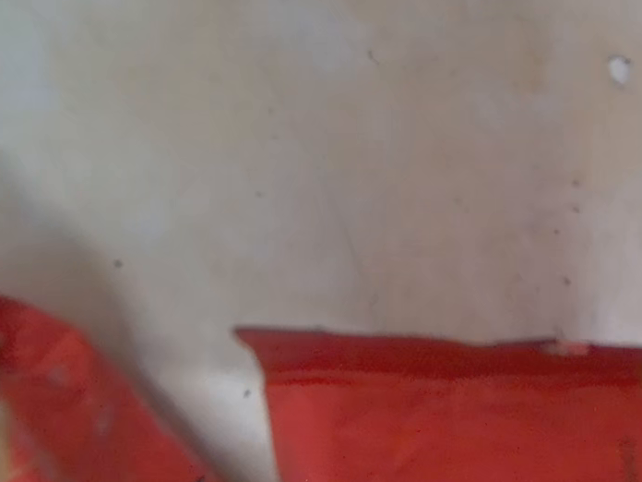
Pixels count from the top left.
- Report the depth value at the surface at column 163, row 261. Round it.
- 11 cm or so.
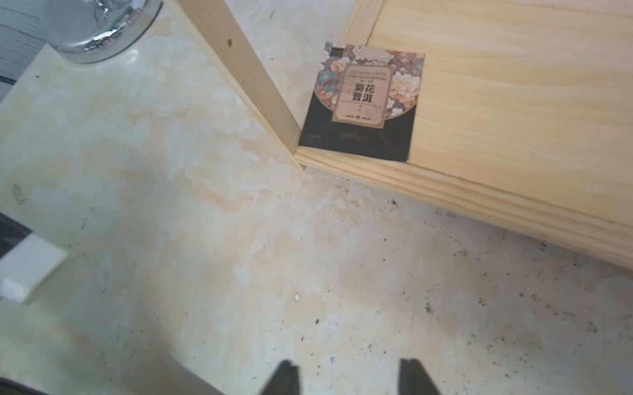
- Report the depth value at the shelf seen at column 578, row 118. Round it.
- 17 cm or so.
